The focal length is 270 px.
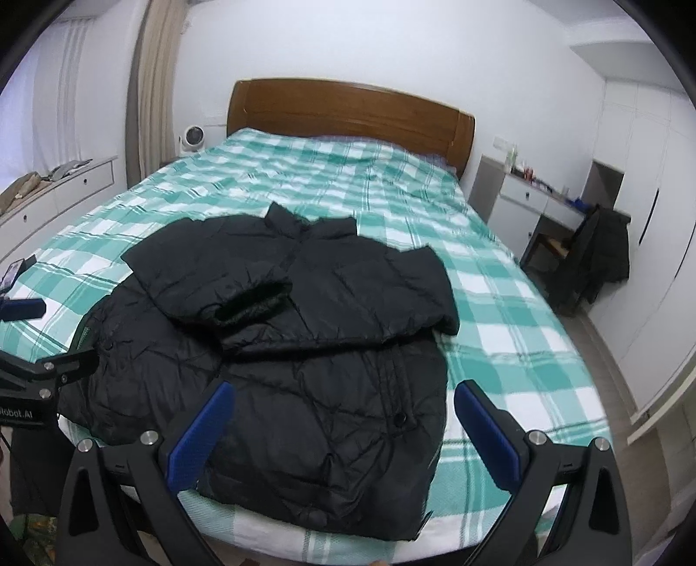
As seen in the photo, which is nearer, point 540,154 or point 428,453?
point 428,453

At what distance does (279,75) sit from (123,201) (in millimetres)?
1576

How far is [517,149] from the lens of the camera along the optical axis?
1.62m

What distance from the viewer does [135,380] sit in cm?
22.2

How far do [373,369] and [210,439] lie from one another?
0.24 m

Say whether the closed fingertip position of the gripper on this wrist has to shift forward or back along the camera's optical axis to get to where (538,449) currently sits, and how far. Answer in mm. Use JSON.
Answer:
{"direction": "back", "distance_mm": 70}

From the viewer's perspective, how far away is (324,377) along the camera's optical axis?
0.930 feet

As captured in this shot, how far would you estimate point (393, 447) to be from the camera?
23.4 cm

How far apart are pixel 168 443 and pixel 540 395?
512 mm

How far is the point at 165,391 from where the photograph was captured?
0.750 ft

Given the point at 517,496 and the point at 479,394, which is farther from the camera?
the point at 479,394

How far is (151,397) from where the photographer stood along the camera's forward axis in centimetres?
21.9

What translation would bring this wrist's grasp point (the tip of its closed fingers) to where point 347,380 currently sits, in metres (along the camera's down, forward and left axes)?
(0.050, 0.154, -0.003)

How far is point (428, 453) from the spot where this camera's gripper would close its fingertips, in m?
0.16

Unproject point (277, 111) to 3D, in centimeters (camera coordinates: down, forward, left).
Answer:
(-137.7, 156.5, 48.2)

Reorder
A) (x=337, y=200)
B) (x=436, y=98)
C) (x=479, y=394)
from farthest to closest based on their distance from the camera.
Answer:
(x=436, y=98) → (x=337, y=200) → (x=479, y=394)

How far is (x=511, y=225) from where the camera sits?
5.320ft

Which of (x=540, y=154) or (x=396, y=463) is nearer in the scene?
(x=396, y=463)

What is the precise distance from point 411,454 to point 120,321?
396 mm

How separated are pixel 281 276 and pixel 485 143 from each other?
2.18 meters

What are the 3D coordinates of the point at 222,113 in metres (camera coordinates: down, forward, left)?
(-1.538, 1.646, 0.997)

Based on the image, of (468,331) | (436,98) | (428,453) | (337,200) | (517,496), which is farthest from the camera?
(436,98)

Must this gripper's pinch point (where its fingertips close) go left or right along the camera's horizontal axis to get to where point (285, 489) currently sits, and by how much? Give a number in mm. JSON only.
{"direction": "left", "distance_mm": 56}

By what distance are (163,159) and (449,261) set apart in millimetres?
2463

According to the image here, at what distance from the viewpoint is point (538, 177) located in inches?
67.92

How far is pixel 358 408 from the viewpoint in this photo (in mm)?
273

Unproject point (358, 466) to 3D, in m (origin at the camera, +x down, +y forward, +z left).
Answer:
(0.160, 0.224, -0.014)
